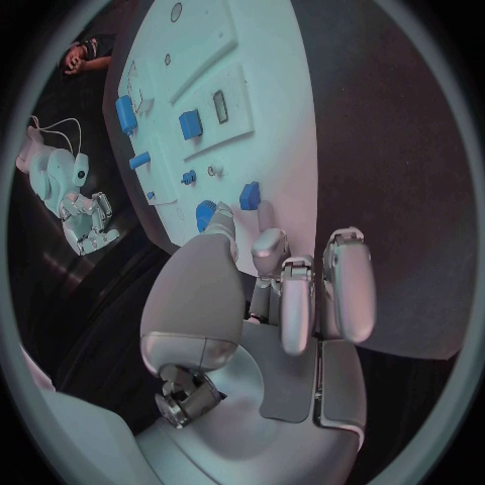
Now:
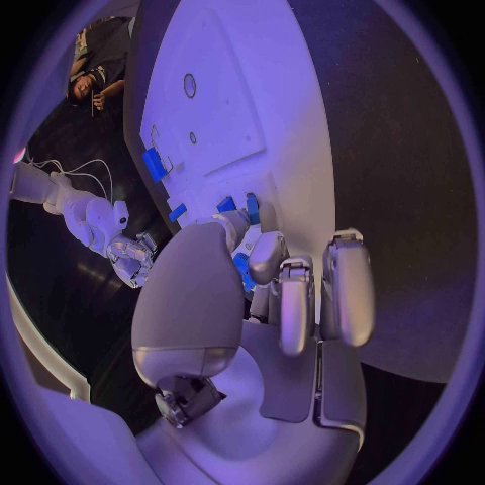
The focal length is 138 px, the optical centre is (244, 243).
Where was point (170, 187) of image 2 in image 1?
[136, 141]
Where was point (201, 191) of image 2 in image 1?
[166, 126]
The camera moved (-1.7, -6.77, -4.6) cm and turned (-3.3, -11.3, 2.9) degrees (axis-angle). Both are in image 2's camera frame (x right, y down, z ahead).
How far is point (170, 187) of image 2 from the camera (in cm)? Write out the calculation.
In image 1: (136, 141)
Lens distortion: too large to triangulate
Depth ≈ 28.0 cm
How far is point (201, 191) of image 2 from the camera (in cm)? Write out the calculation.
In image 1: (166, 126)
Lens distortion: too large to triangulate
Depth ≈ 20.3 cm
